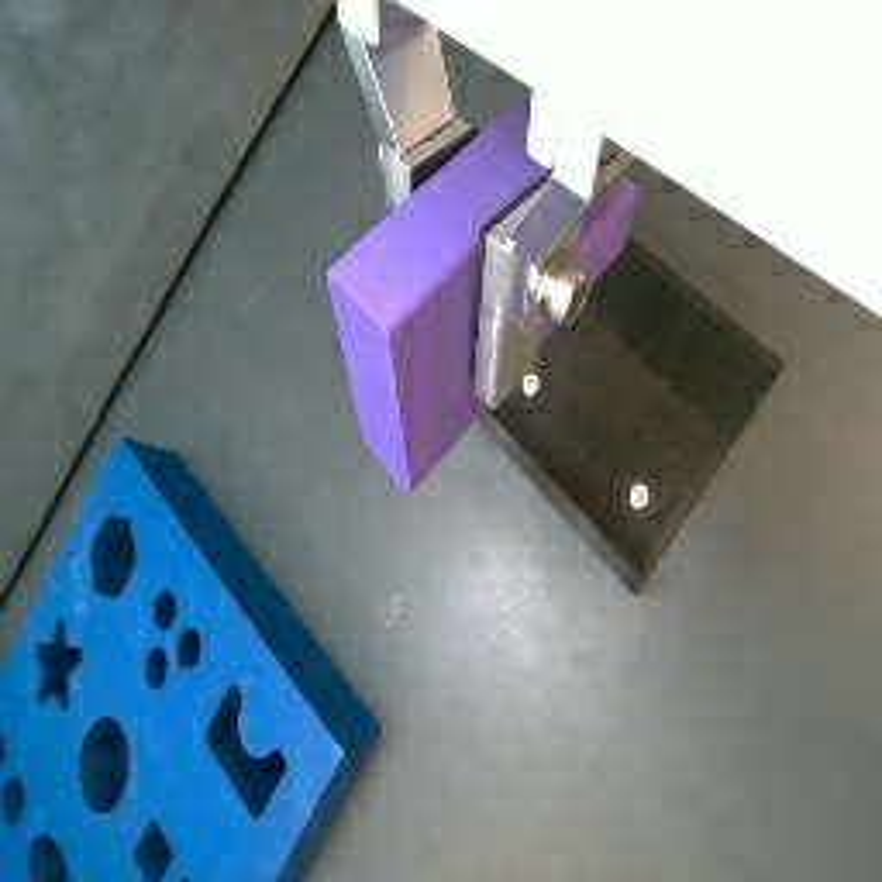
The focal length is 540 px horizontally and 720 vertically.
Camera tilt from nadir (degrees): 22°
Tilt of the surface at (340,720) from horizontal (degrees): 90°
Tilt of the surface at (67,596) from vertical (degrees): 90°
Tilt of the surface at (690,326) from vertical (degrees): 39°
